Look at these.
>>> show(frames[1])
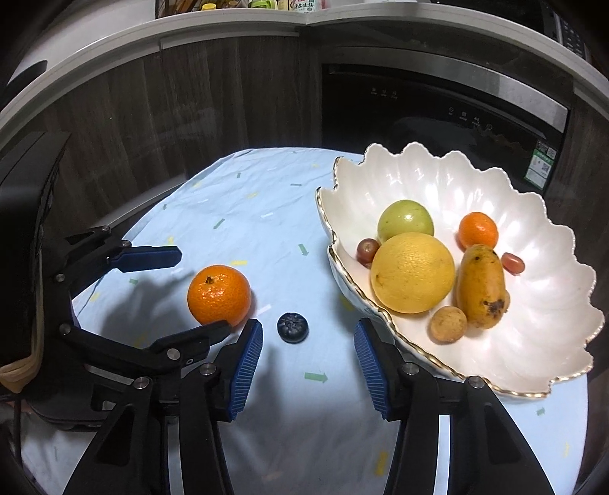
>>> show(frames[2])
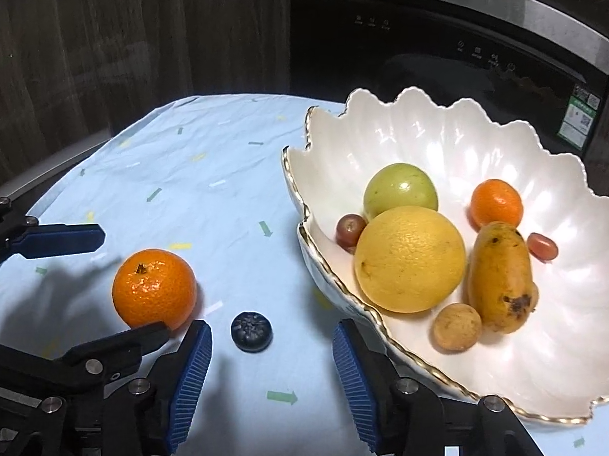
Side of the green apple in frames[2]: right.
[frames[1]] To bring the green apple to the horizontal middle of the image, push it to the left.
